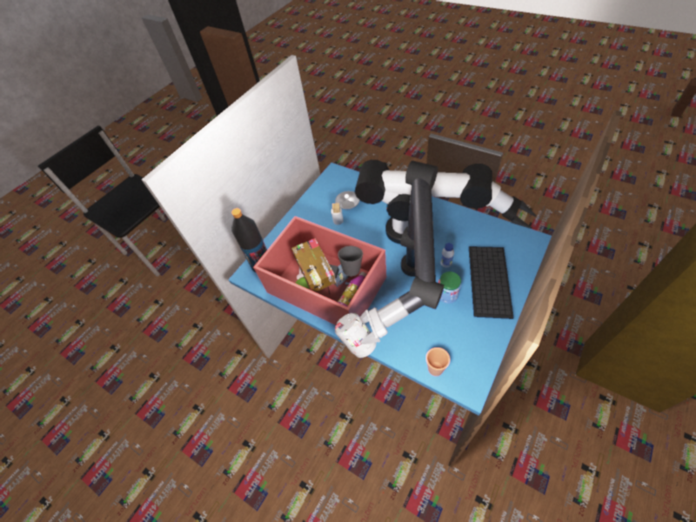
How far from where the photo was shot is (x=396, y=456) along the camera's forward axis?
6.390ft

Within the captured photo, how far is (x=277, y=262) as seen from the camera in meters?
1.472

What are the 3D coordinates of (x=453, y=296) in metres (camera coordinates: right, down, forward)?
(0.363, 0.121, 1.349)

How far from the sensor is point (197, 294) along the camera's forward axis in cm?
264.2

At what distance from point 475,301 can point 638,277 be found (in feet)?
5.427

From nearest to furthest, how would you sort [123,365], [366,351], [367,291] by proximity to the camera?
1. [366,351]
2. [367,291]
3. [123,365]

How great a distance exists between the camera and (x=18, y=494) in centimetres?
202.4

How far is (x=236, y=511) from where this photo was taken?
1.881 meters

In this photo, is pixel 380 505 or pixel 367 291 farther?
pixel 380 505

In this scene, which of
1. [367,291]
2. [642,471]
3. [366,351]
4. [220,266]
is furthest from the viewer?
[642,471]

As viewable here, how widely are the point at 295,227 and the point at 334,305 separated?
397 millimetres

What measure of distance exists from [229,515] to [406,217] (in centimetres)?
164.0

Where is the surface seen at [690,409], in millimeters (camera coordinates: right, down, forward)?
(1688, 731, 1935)

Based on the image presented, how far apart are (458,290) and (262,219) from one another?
0.913 meters

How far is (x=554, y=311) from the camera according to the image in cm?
230.6

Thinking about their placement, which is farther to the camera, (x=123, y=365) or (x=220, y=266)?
(x=123, y=365)

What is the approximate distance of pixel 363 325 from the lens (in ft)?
3.468

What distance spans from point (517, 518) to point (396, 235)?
1.386 meters

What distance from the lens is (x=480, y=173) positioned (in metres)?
1.365

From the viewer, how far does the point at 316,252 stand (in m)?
1.366

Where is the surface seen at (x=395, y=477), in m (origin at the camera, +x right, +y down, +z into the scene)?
(0.229, 1.044, 1.895)

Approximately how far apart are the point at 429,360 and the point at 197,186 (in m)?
0.977

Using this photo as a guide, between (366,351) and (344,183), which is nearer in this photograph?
(366,351)
